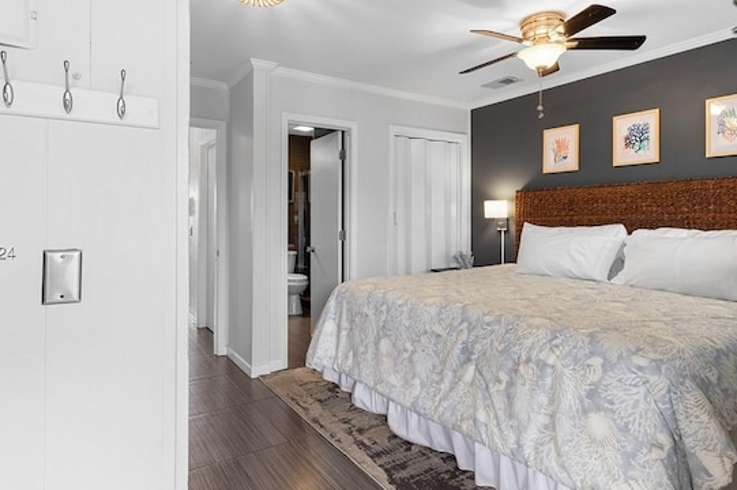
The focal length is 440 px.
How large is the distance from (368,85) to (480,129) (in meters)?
1.44

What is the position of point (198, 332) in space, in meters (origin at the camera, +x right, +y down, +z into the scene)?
(-1.97, 1.02, 4.99)

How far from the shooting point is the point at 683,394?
144cm

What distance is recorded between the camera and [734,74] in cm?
314

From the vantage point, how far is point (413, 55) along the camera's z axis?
11.6 feet

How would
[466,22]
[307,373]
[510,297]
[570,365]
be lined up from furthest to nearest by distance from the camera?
[307,373] → [466,22] → [510,297] → [570,365]

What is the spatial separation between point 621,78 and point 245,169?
318 centimetres

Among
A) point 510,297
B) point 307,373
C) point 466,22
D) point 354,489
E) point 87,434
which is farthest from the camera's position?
point 307,373

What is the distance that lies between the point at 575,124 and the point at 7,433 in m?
4.32

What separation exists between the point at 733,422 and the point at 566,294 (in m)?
1.10

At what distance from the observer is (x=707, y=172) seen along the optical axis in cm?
328

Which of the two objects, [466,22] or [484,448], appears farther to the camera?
[466,22]

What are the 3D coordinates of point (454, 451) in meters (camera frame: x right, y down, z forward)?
(0.44, 1.07, 2.29)

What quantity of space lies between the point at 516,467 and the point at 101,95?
6.69 ft

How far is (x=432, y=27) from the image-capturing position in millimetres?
3056

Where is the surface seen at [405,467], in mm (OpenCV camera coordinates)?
(183, 1128, 2226)

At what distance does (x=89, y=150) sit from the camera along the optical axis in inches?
34.9

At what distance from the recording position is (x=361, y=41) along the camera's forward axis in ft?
10.7

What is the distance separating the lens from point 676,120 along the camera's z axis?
135 inches

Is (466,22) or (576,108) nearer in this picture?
(466,22)

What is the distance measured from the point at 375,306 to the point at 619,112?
265 cm

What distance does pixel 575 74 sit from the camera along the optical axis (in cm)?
398
